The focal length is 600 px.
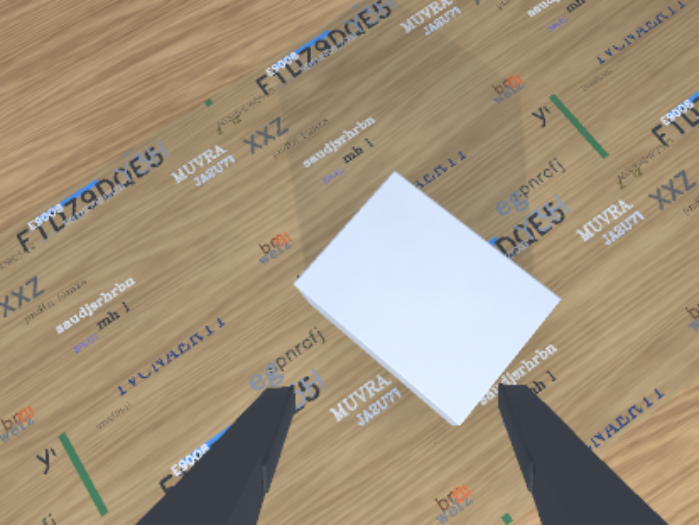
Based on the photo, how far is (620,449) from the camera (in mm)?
271

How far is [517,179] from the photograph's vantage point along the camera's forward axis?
12.20 inches

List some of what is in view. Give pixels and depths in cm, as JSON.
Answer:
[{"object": "box", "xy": [426, 297], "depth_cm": 24.9}]

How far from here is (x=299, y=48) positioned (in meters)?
0.342

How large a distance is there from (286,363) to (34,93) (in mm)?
213

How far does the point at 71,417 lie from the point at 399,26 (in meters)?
0.268

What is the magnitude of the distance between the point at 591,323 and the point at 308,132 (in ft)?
0.580

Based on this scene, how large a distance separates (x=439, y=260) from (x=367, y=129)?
0.105 metres

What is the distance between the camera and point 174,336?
1.003 feet

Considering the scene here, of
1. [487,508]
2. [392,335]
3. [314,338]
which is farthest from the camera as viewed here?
[314,338]

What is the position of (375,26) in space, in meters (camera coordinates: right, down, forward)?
(0.015, -0.133, 0.341)

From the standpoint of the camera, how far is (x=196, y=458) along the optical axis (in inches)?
11.38

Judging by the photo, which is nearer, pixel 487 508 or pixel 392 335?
pixel 392 335

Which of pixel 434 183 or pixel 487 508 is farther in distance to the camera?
pixel 434 183

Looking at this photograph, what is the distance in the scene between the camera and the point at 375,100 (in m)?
0.329

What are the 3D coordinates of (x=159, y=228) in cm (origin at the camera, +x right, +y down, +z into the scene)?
(-9.9, -1.8, 32.2)

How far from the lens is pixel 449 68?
0.330 metres

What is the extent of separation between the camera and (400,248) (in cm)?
25.6
